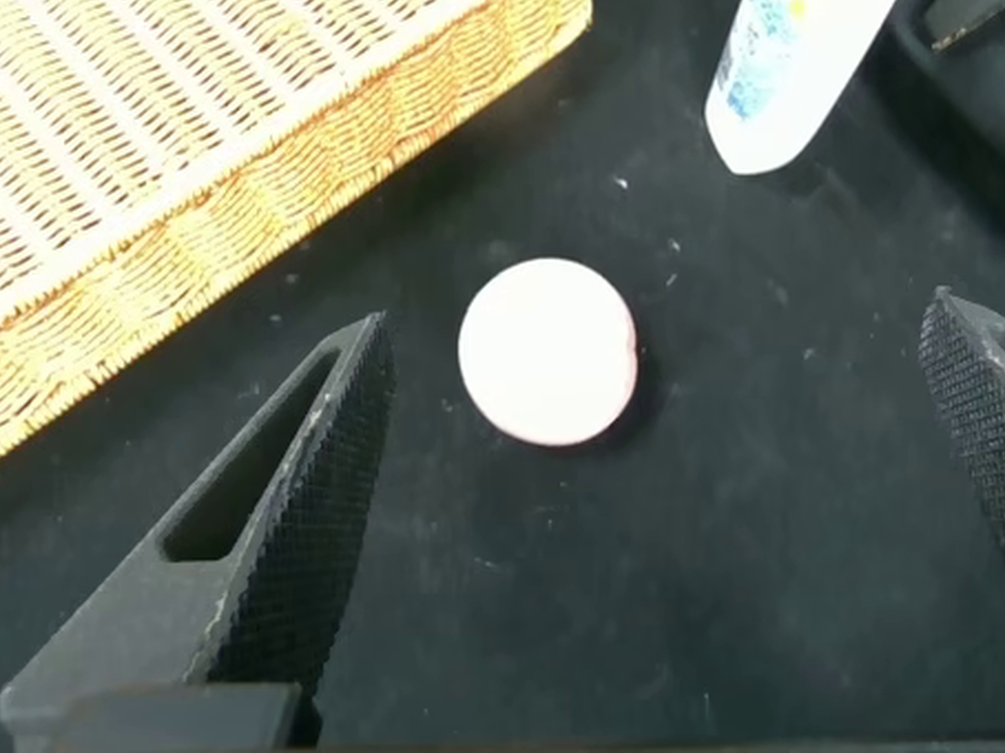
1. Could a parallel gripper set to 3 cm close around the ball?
no
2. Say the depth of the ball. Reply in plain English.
I'd estimate 25.6 cm.
